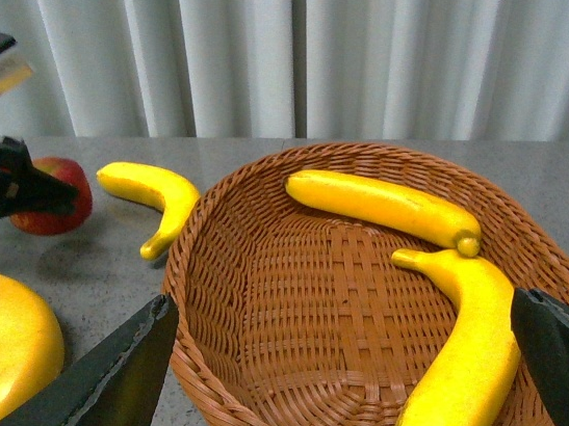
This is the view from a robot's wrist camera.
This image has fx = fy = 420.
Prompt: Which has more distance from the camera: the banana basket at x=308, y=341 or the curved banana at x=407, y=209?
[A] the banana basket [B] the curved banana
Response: B

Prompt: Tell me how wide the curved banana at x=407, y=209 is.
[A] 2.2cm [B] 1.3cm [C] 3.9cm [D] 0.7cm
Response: C

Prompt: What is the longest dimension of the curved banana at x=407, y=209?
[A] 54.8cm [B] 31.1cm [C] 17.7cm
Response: C

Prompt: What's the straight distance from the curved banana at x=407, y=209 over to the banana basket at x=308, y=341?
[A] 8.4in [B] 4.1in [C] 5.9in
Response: C

